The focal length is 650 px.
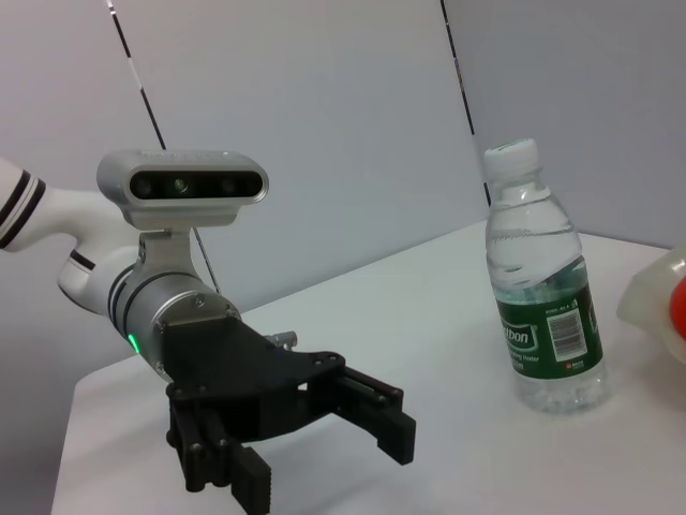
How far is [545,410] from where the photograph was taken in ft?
1.42

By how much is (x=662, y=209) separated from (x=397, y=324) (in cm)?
27.9

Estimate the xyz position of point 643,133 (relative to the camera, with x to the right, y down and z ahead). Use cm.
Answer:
(27.7, -11.8, 61.9)

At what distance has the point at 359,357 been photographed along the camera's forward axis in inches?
23.96

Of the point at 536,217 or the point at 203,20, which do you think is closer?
the point at 536,217

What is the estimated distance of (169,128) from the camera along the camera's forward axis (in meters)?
0.79

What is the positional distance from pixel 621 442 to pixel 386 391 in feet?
0.55

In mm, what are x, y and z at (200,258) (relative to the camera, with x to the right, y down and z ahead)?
(-191, -1, 832)

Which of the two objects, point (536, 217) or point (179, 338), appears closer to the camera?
point (179, 338)

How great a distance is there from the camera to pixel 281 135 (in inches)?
32.56

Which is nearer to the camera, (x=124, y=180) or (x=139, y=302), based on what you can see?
(x=124, y=180)

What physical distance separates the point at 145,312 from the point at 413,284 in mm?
432

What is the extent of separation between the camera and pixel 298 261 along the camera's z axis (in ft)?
2.85

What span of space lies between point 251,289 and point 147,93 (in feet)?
0.89

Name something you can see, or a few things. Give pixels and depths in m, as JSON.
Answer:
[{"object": "bottle", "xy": [540, 296], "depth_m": 0.405}]

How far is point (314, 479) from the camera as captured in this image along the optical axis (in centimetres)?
44.2

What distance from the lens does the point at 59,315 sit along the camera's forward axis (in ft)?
2.58

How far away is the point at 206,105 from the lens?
79.3cm
